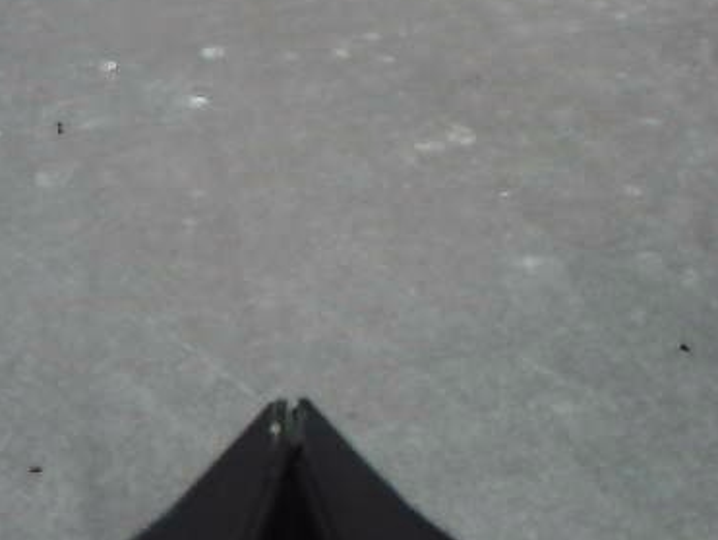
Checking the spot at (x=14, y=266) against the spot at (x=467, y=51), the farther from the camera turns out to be the spot at (x=467, y=51).
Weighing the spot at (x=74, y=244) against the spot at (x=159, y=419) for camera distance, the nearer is the spot at (x=159, y=419).
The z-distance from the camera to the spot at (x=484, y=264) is 0.357 m.
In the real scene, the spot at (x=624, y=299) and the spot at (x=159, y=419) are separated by 0.176 m, point to point.
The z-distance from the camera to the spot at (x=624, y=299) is 0.338 m.
